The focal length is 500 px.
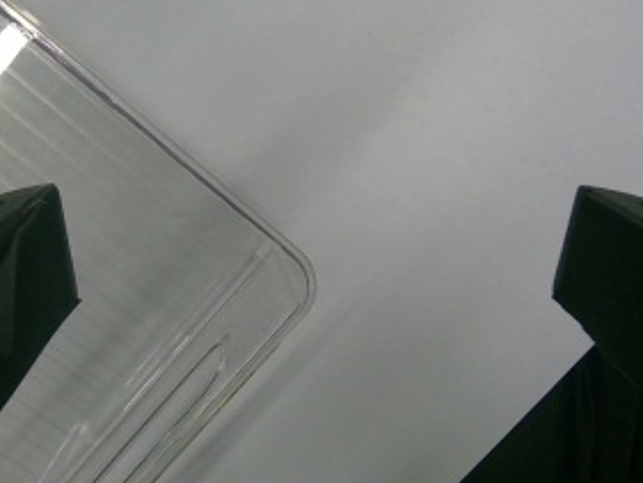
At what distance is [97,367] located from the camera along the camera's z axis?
183mm

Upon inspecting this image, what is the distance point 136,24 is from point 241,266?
3.65 inches

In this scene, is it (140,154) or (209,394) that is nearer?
(140,154)

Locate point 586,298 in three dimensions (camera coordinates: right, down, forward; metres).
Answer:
(0.046, 0.010, 0.089)

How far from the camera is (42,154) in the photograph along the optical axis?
0.545 feet

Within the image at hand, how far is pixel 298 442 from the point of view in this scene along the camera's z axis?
20.4cm

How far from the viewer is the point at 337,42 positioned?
0.588ft

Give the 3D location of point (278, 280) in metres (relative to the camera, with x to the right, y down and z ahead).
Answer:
(-0.017, 0.015, 0.191)

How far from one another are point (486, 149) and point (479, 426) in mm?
118

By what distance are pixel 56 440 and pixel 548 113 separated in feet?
0.754

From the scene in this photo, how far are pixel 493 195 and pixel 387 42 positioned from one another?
2.86 inches

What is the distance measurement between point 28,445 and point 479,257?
19.0cm

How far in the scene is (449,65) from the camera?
0.619 ft

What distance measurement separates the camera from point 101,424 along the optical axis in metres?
0.187

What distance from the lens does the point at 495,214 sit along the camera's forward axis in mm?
203

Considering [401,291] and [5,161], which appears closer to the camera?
[5,161]

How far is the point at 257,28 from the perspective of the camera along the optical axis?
0.173 meters

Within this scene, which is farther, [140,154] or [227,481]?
[227,481]

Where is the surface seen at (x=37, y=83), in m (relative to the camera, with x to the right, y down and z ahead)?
(-0.096, -0.054, 0.162)

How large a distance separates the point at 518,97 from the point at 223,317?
0.142 m

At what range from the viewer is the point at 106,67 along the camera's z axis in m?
0.165
